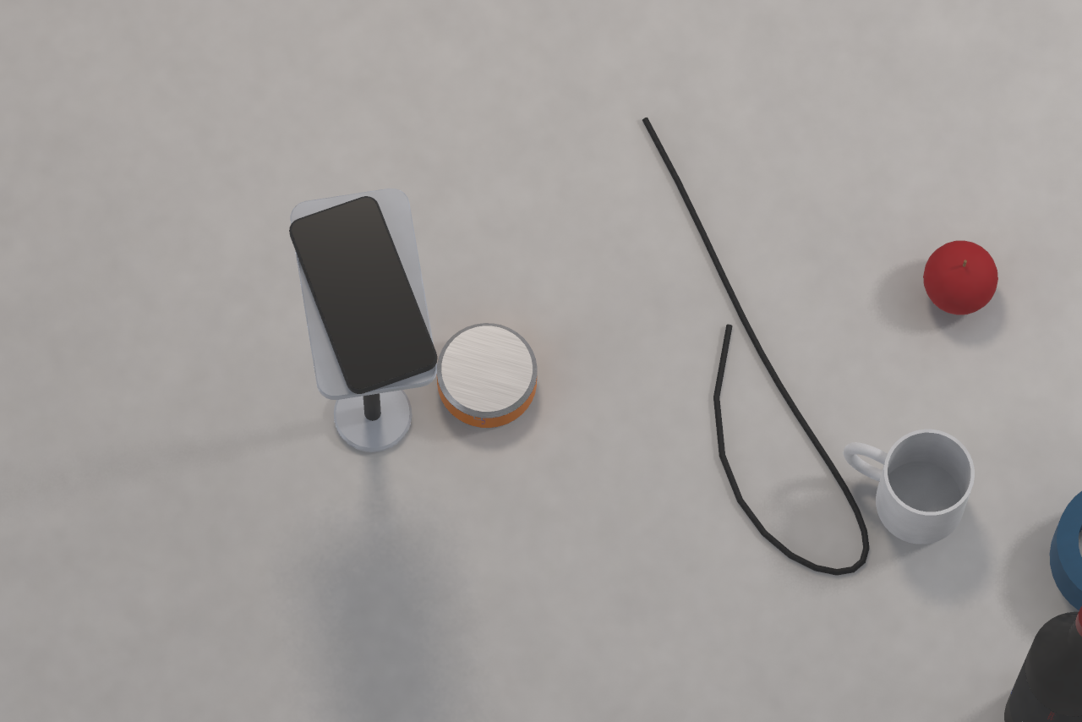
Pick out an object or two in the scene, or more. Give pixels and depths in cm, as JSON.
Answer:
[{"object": "can", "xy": [487, 375], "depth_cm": 365.9}, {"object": "phone", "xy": [363, 295], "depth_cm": 338.8}]

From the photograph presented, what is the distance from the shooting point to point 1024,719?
3.521 metres

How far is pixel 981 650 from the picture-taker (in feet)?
11.877

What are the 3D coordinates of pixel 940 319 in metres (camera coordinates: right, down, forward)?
(0.342, -0.036, 3.718)

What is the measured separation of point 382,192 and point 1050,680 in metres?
0.651

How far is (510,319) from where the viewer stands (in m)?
3.714

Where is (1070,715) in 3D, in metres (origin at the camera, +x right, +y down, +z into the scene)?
(0.420, 0.282, 3.446)

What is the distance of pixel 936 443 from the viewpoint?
362.2cm

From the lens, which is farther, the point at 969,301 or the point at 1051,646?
the point at 969,301

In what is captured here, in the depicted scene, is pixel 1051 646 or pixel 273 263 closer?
pixel 1051 646

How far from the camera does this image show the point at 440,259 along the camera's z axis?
3731 mm

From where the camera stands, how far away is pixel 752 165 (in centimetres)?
376.4

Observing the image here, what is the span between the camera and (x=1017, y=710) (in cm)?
352.9

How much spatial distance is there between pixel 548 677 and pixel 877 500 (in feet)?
1.034

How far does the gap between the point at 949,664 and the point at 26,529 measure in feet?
2.562

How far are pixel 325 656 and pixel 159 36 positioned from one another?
1.910ft

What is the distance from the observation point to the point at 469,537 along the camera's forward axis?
3.648m
